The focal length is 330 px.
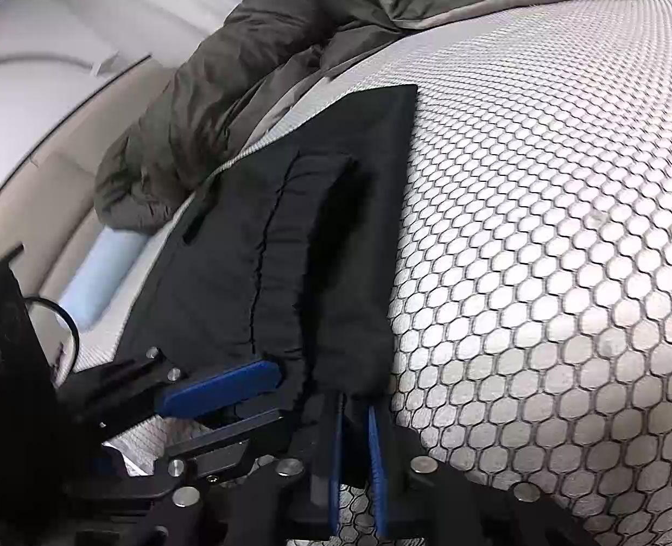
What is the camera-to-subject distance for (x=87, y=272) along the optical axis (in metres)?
0.845

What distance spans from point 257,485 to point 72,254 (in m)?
1.529

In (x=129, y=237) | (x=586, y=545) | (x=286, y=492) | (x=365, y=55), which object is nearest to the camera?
(x=586, y=545)

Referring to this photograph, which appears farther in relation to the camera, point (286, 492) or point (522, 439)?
point (522, 439)

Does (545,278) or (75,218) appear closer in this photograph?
(545,278)

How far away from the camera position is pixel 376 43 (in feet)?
1.955

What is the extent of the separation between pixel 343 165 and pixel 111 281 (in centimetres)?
92.0

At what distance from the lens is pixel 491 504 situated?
5.6 centimetres

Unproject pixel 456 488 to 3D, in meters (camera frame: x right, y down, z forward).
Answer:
(0.028, 0.049, 0.062)

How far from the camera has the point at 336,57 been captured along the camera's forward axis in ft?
2.064

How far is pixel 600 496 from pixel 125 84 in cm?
228.8

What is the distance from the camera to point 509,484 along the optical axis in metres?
0.088

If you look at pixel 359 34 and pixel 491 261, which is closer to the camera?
pixel 491 261

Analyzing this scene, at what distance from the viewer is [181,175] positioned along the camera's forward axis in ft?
2.629

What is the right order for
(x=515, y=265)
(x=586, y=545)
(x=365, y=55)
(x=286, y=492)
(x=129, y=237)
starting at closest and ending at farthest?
(x=586, y=545), (x=286, y=492), (x=515, y=265), (x=365, y=55), (x=129, y=237)

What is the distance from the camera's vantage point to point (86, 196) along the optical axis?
3.898ft

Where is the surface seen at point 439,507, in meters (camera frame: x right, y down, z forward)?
(0.023, 0.050, 0.056)

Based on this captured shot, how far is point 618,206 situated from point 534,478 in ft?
0.388

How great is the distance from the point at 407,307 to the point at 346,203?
8.1cm

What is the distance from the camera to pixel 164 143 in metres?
0.747

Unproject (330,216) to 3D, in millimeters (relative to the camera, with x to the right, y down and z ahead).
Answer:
(-3, -33, 195)

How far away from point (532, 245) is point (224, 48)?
0.835m

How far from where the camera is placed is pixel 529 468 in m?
0.087
